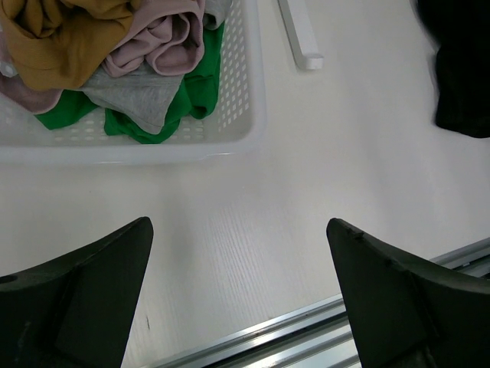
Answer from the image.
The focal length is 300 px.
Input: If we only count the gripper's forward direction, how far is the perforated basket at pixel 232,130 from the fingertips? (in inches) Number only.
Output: 6.6
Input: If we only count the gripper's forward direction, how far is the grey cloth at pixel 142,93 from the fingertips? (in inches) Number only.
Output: 6.8
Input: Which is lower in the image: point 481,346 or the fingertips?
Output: point 481,346
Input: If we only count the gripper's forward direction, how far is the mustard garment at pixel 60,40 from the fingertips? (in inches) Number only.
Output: 7.1
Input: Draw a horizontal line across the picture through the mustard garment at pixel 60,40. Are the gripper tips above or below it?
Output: below
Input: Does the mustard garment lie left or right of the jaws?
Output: left
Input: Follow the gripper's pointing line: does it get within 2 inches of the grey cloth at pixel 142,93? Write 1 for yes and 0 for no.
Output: 0
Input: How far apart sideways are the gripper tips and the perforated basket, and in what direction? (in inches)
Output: left 0.5
